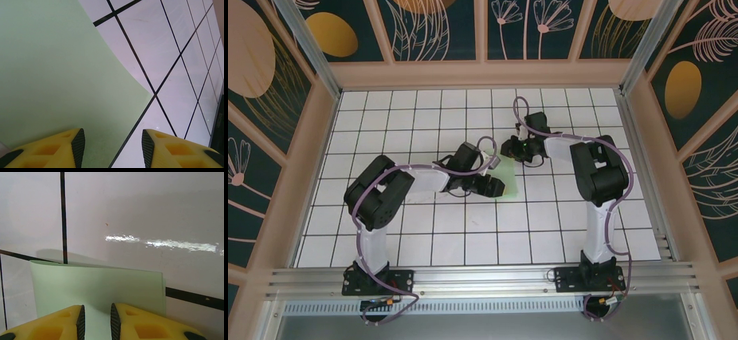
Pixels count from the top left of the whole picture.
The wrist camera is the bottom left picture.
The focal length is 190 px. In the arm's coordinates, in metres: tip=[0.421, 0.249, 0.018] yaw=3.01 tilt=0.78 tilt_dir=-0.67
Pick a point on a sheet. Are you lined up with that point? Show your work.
Sheet: pixel (95, 288)
Spot straight below the gripper: (107, 309)
Error right in the picture ≈ -0.008 m
Error up in the picture ≈ 0.010 m
Picture right, in the arm's axes = (cos(yaw), sin(yaw)) = (cos(3.01), sin(3.01)) = (-0.991, 0.131)
Picture up, in the arm's axes = (-sin(yaw), cos(yaw)) = (-0.131, -0.991)
Move = error right × picture right + error up × picture up = -0.008 × (-0.991, 0.131) + 0.010 × (-0.131, -0.991) = (0.007, -0.011) m
Target = tip + move = (0.421, 0.249) + (0.007, -0.011) = (0.428, 0.238) m
Length of the move = √(0.007² + (-0.011)²) = 0.013 m
Lined up (within 0.02 m)? 0.013 < 0.02, so yes
